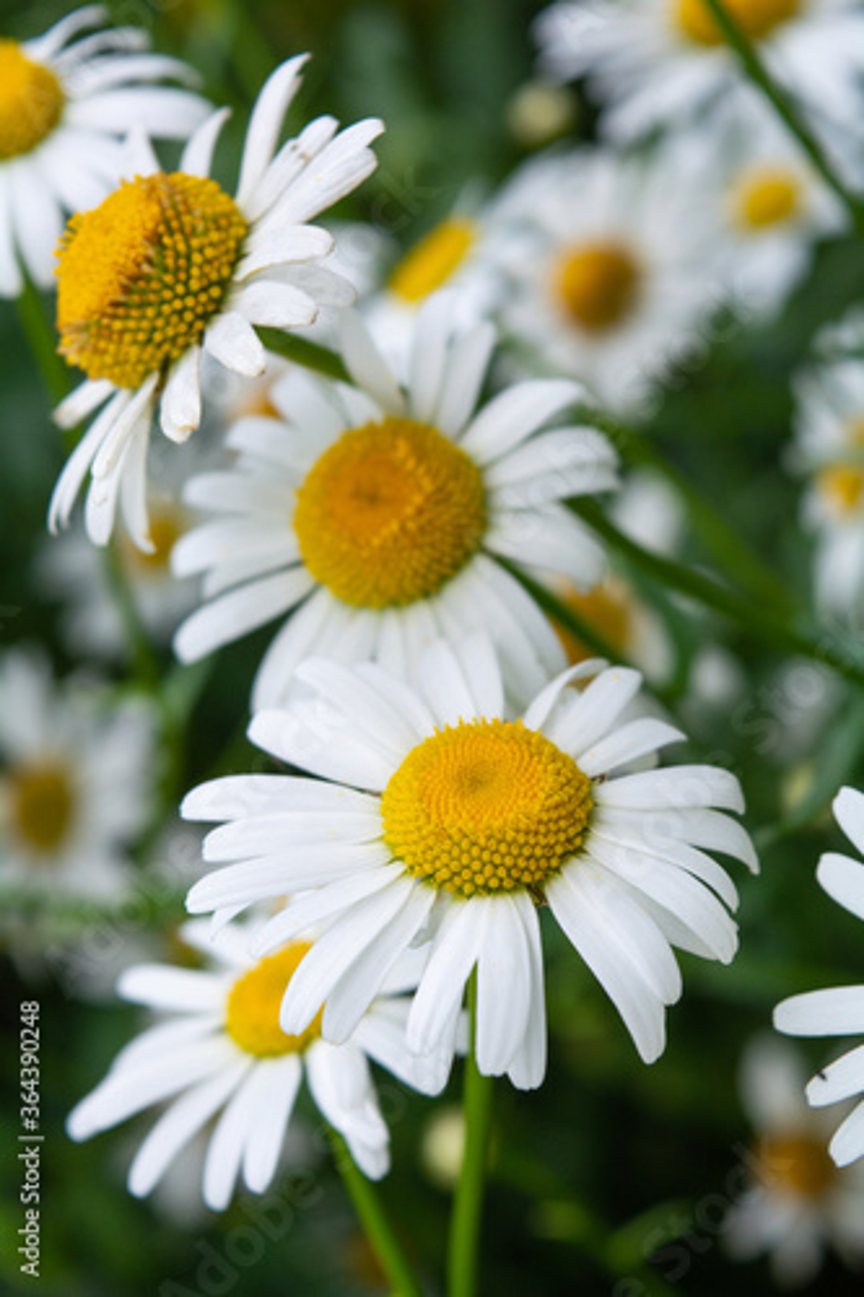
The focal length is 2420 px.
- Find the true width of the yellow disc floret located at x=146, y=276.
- Something like 2.1 centimetres.
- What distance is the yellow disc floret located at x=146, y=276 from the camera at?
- Estimated at 22.5 centimetres.
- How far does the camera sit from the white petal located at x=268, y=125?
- Maybe 23.1 centimetres.
